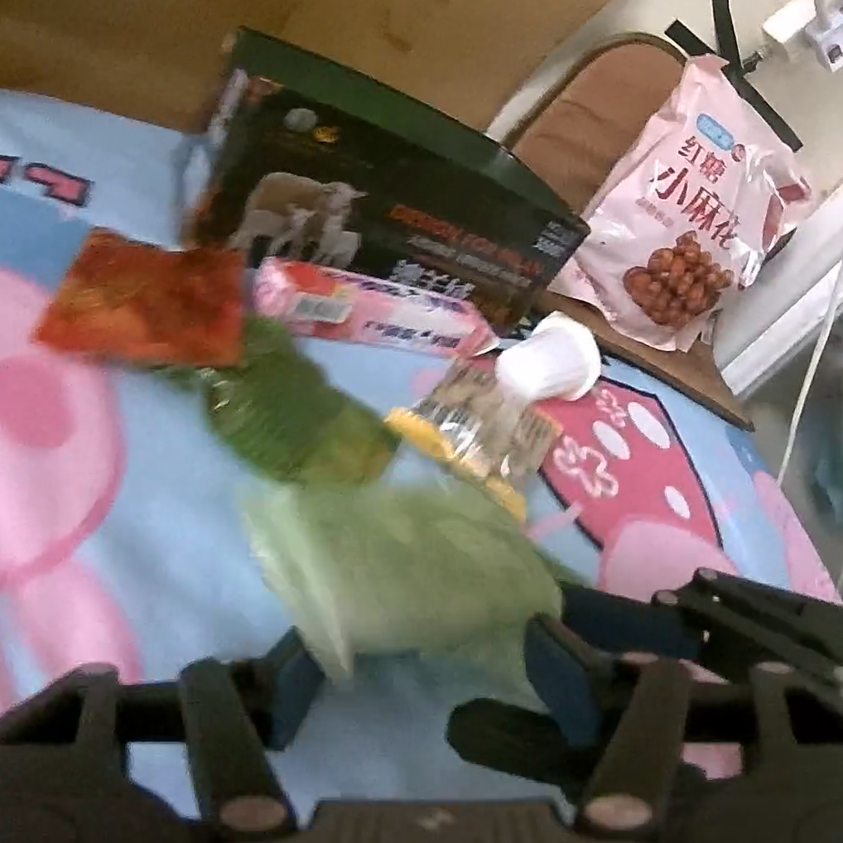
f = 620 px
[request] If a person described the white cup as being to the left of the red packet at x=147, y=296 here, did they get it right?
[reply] no
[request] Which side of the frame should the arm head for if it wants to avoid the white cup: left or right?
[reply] left
